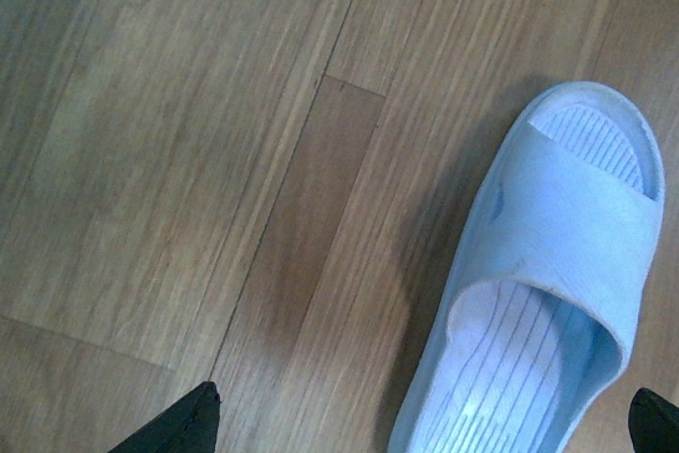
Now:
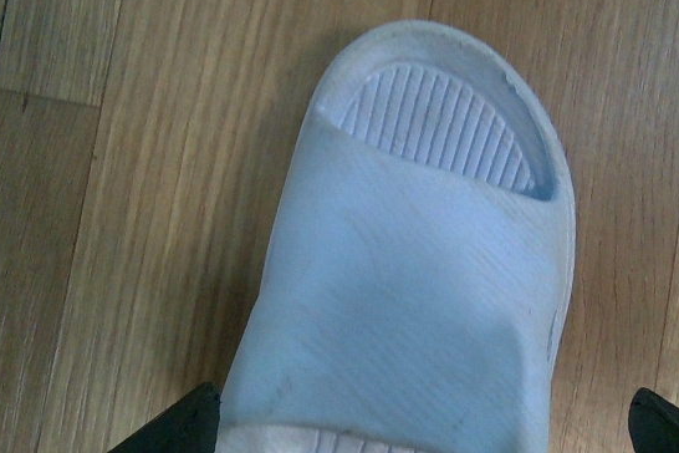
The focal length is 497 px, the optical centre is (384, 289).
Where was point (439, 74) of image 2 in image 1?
[600, 115]
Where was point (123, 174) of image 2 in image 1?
[391, 140]
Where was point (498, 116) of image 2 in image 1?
[629, 146]
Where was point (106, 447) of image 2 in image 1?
[352, 304]
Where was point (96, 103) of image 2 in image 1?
[383, 94]
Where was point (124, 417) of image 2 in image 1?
[367, 287]
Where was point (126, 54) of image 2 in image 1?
[405, 67]
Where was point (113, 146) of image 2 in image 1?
[388, 121]
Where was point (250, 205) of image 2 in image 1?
[464, 173]
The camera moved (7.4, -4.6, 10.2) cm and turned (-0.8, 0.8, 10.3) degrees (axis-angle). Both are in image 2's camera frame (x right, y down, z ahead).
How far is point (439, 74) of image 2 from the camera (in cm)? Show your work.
Same point in image 1: (600, 115)
Lens distortion: small
With the camera's turn undone = (600, 115) rotated by (0.8, -0.8, -10.3) degrees = (558, 73)
Shift in x = 558 − 439 = 119 px
Pixels from centre = 558 − 384 = 174 px
Depth = (focal length × move right − pixels from centre × move ahead) / shift = (497 × 7.4 − 174 × 10.2) / 119 = (3677.8 − 1774.8) / 119 = 1903 / 119 = 16.0 cm
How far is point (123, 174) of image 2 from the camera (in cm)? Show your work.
Same point in image 1: (391, 140)
Lens distortion: small
With the camera's turn undone = (391, 140) rotated by (0.8, -0.8, -10.3) degrees = (357, 134)
Shift in x = 357 − 123 = 234 px
Pixels from centre = 357 − 384 = -27 px
Depth = (focal length × move right − pixels from centre × move ahead) / shift = (497 × 7.4 − (-27) × 10.2) / 234 = (3677.8 − (-275.4)) / 234 = 3953.2 / 234 = 16.9 cm
